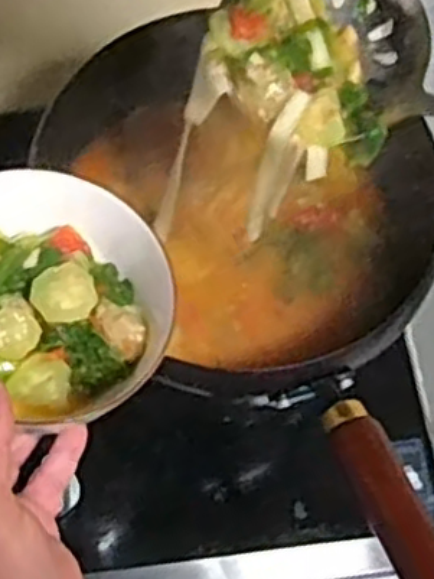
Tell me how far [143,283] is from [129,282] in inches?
0.49

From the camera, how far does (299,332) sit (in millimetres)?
640

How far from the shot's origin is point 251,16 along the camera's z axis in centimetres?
49.0

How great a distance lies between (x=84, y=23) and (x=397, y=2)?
14.98 inches

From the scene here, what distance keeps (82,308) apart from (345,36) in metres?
0.209

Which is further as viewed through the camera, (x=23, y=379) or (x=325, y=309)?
(x=325, y=309)

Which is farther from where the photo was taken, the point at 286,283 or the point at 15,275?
the point at 286,283

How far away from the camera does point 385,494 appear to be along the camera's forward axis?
1.558ft

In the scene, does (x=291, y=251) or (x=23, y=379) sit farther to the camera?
(x=291, y=251)

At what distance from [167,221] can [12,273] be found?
19.7cm

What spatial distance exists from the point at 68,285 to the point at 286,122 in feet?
0.464

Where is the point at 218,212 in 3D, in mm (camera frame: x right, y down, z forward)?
(0, -54, 656)

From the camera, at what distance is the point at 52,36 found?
2.644 ft

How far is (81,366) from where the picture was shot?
0.456 meters

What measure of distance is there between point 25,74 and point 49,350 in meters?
0.432

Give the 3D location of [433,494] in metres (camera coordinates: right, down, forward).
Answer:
(0.165, 0.159, 0.699)

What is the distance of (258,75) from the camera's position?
0.471 meters

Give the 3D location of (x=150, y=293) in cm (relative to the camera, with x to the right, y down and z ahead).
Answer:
(-3.5, 0.3, 47.0)

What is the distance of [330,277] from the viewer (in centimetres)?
64.7

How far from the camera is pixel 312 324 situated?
2.104ft

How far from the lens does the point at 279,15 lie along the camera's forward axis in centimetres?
49.6
